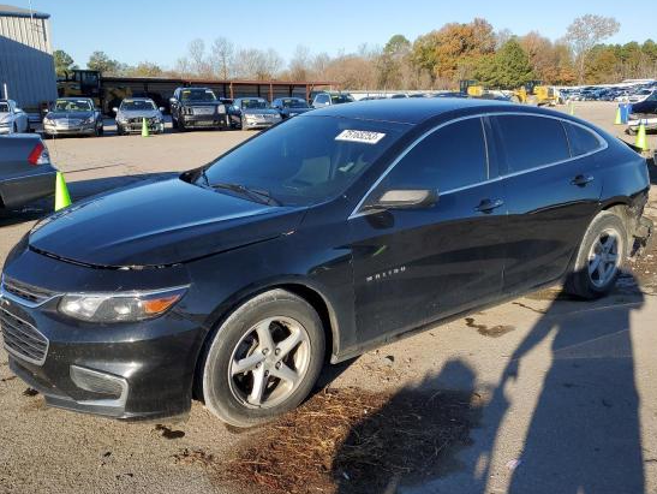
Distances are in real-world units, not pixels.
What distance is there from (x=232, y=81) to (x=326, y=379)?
48.5m

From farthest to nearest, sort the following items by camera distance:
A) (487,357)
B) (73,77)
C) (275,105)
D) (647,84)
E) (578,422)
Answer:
(647,84), (73,77), (275,105), (487,357), (578,422)

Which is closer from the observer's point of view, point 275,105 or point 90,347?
point 90,347

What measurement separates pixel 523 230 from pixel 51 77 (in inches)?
1669

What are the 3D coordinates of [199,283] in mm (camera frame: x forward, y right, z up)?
(2898, -618, -173)

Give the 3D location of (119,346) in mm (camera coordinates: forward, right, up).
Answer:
(2793, -970, -463)

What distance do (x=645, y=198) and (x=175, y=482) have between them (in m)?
4.79

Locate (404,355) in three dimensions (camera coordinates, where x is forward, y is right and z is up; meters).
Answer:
(4.17, 0.52, -0.75)

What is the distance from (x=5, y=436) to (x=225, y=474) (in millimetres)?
1233

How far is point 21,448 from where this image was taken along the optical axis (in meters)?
3.04

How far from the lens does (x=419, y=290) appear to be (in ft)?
12.3

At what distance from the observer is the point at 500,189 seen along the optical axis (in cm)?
419

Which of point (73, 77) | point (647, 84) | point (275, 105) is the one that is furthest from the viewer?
point (647, 84)

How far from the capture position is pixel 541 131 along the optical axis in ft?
15.3

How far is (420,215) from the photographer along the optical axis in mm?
3701

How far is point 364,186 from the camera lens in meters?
3.53

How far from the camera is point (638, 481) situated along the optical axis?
282 cm

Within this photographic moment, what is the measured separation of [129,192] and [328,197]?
148 centimetres

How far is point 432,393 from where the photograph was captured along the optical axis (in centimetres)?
363

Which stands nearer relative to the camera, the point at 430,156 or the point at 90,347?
the point at 90,347

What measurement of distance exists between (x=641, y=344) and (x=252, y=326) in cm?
297

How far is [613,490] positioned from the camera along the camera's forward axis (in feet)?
8.99

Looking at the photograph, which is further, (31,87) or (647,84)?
(647,84)
